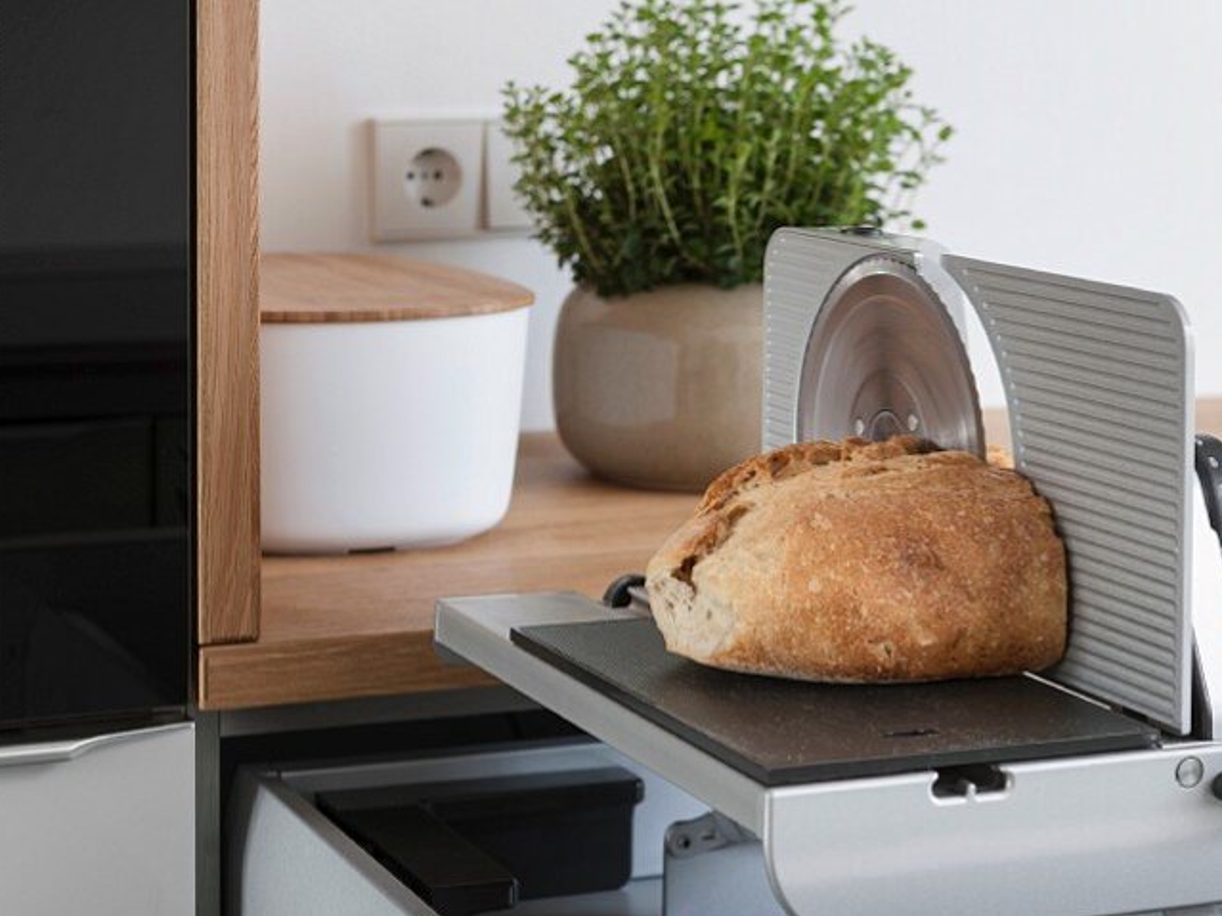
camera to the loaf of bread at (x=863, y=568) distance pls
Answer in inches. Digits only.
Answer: 73
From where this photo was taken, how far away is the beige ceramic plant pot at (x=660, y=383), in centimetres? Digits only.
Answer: 258
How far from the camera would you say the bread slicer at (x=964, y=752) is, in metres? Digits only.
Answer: 1.75
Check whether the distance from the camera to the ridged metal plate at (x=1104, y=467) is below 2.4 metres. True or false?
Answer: True.
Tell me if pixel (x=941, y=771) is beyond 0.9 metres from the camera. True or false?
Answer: True.
